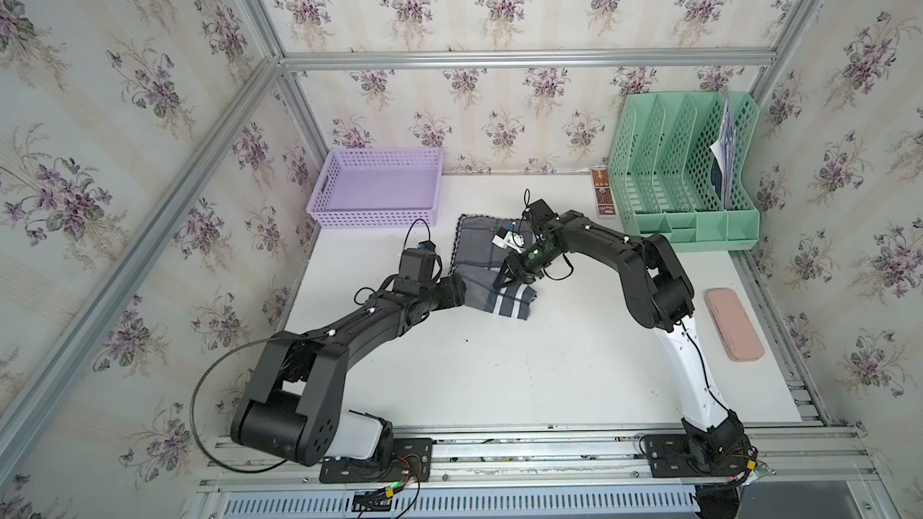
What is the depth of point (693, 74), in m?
1.037
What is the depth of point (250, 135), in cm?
89.2
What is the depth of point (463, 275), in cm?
93.0
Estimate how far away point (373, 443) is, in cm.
63.1
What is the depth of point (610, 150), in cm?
120.5
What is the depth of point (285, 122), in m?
1.045
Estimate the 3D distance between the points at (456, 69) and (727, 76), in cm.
70.2
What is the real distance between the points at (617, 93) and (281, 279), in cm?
98.9
